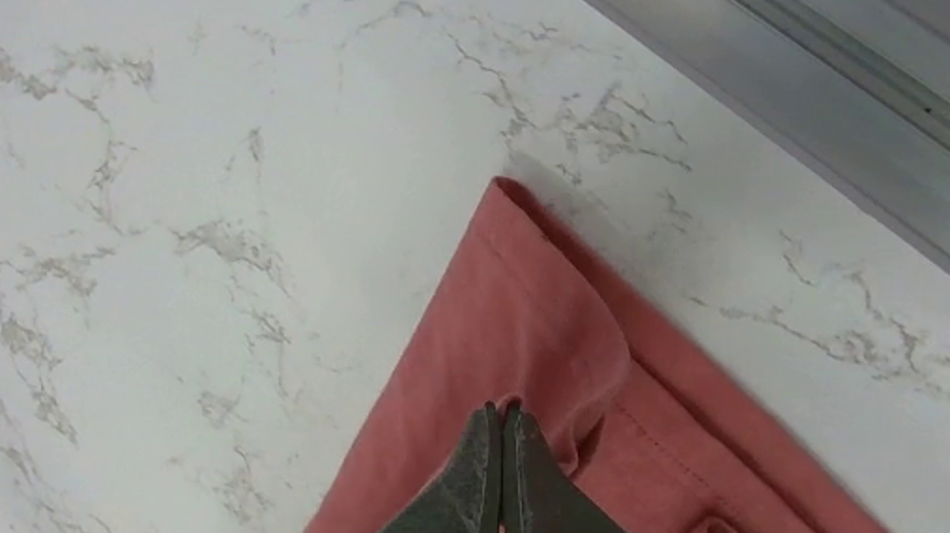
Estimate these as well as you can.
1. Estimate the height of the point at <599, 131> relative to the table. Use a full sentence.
Relative to the table, the height of the point at <599, 131> is 0 cm.
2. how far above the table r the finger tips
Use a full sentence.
The fingertips are 7 cm off the table.
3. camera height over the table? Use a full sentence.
The lens's height over the table is 19 cm.
